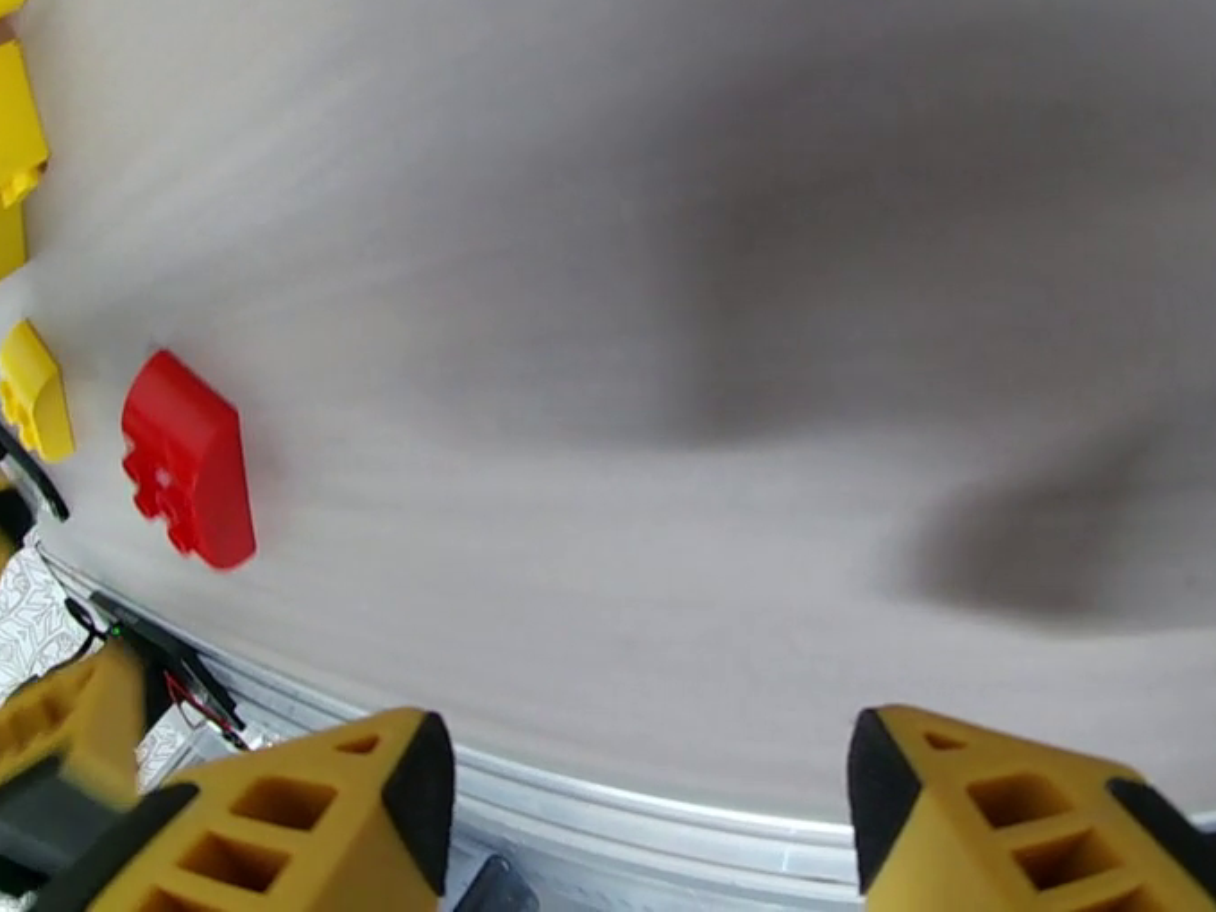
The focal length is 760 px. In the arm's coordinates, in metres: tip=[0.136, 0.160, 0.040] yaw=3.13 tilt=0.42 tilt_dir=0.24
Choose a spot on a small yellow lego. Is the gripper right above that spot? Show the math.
Small yellow lego: pixel (33, 395)
Where the gripper would land: (759, 582)
Offset right in the picture ≈ -0.269 m
Offset up in the picture ≈ -0.025 m (as if seen from straight overhead; perspective puts the point's pixel above the landing spot)
Picture right, in the arm's axes = (cos(yaw), sin(yaw)) = (cos(3.13), sin(3.13)) = (-1.000, 0.012)
Picture up, in the arm's axes = (-sin(yaw), cos(yaw)) = (-0.012, -1.000)
Move = offset right × picture right + offset up × picture up = -0.269 × (-1.000, 0.012) + (-0.025) × (-0.012, -1.000) = (0.269, 0.022) m
Goal = tip + move = (0.136, 0.160) + (0.269, 0.022) = (0.405, 0.182) m
Distance to move = √(0.269² + 0.022²) = 0.270 m
Lined up (within 0.02 m)? 0.270 ≥ 0.02, so no
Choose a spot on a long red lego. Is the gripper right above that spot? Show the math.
Long red lego: pixel (183, 463)
Where the gripper would land: (759, 582)
Offset right in the picture ≈ -0.132 m
Offset up in the picture ≈ -0.009 m (as if seen from straight overhead; perspective puts the point's pixel above the landing spot)
Picture right, in the arm's axes = (cos(yaw), sin(yaw)) = (cos(3.13), sin(3.13)) = (-1.000, 0.012)
Picture up, in the arm's axes = (-sin(yaw), cos(yaw)) = (-0.012, -1.000)
Move = offset right × picture right + offset up × picture up = -0.132 × (-1.000, 0.012) + (-0.009) × (-0.012, -1.000) = (0.132, 0.007) m
Goal = tip + move = (0.136, 0.160) + (0.132, 0.007) = (0.268, 0.167) m
Distance to move = √(0.132² + 0.007²) = 0.132 m
Lined up (within 0.02 m)? 0.132 ≥ 0.02, so no
